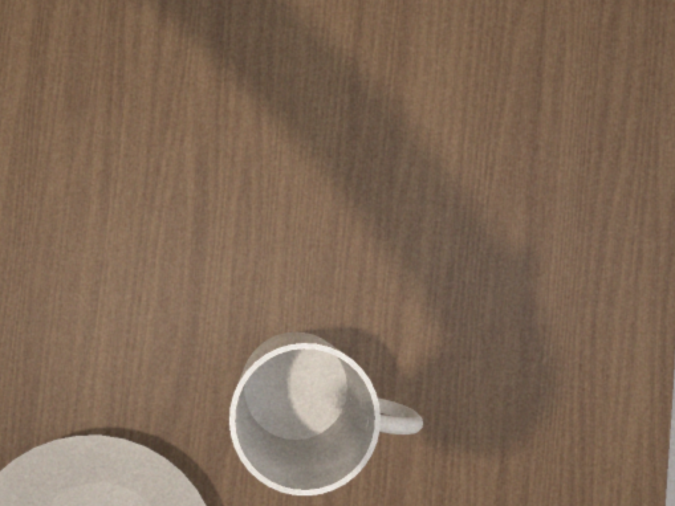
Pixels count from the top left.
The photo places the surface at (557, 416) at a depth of 41.1 cm.
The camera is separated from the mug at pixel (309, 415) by 38.2 cm.
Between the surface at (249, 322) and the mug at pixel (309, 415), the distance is 8.3 cm.
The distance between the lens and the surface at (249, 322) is 38.7 cm.
